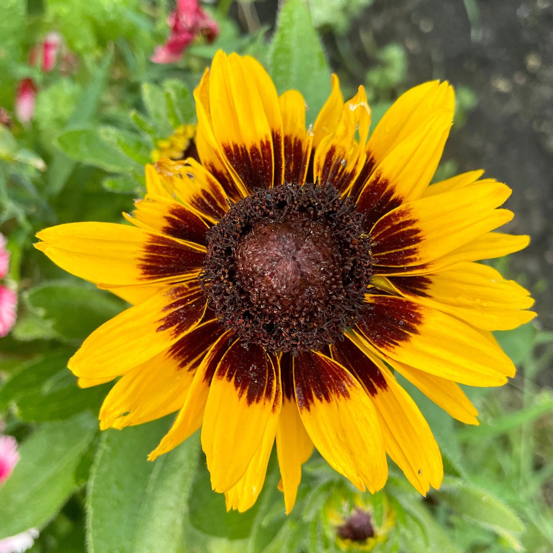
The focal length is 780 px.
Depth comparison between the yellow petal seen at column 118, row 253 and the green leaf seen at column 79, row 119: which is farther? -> The green leaf
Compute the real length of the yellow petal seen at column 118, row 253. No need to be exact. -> About 0.03 meters
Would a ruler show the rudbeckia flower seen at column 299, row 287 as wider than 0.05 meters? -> Yes
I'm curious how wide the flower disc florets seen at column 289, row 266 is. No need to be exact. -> About 0.03 meters
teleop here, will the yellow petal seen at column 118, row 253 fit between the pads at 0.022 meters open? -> Yes
